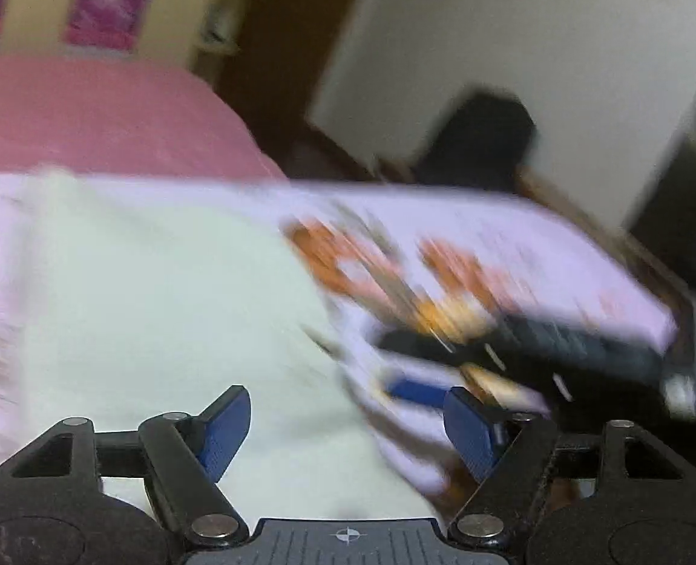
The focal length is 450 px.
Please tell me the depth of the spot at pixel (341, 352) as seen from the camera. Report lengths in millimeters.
349 millimeters
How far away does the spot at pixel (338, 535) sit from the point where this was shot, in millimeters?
61 millimeters
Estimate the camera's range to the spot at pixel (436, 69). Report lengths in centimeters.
260.7 centimeters
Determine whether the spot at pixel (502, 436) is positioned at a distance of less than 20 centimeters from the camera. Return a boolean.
true
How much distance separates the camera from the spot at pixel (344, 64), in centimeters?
323.2 centimeters
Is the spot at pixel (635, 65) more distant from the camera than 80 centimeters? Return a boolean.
true
